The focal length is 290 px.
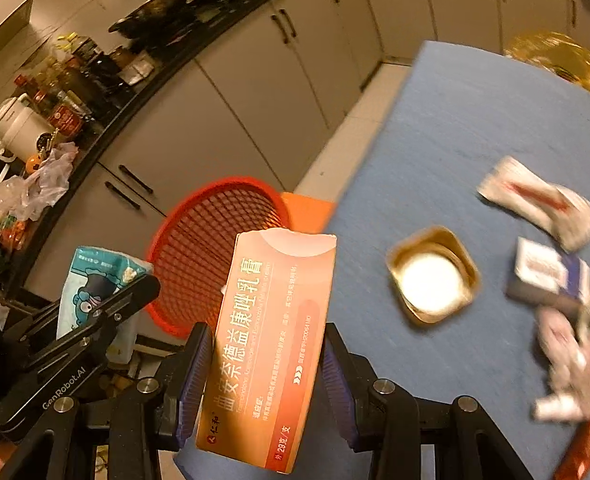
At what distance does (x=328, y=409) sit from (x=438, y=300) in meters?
0.126

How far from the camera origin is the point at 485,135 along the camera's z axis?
10.78 inches

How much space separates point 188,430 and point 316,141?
4.378ft

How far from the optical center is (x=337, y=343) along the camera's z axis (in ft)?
0.334

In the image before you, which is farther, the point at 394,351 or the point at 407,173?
the point at 407,173

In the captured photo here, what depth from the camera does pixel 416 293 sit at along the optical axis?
0.743ft

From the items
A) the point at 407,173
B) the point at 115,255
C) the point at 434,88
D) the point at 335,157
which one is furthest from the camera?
the point at 335,157

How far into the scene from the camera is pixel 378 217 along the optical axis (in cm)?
27.5

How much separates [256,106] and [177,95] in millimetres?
315

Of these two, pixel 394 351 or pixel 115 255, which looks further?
pixel 394 351

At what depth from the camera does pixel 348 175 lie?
124.7 centimetres

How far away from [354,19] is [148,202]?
4.376 ft

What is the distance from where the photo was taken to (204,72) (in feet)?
2.368

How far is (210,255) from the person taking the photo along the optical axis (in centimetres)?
43.8

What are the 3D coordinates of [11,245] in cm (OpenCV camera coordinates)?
(-76.1, 0.3, 50.7)

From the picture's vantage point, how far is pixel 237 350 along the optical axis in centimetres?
10.9

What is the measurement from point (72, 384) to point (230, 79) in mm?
915

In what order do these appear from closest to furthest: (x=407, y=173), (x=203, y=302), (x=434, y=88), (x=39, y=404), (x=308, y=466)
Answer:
(x=39, y=404), (x=308, y=466), (x=407, y=173), (x=434, y=88), (x=203, y=302)

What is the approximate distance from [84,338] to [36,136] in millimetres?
859

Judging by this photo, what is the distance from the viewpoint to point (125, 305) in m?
0.151

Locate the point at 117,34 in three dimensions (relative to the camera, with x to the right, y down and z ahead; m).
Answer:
(-0.622, -0.783, 0.729)

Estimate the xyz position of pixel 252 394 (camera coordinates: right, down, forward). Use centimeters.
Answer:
(-1.5, 6.1, 10.2)

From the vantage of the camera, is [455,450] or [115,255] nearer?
[455,450]
